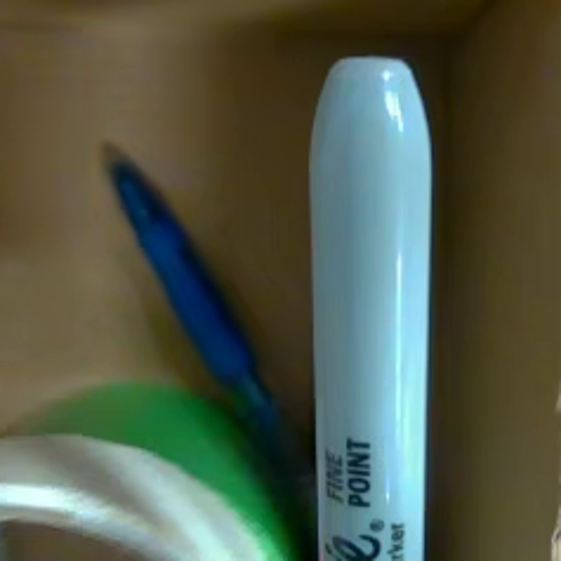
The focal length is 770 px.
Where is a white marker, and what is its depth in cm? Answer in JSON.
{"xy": [371, 142], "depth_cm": 7.4}
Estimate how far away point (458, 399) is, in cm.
18.5
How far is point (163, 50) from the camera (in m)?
0.18
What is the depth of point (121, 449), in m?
0.15
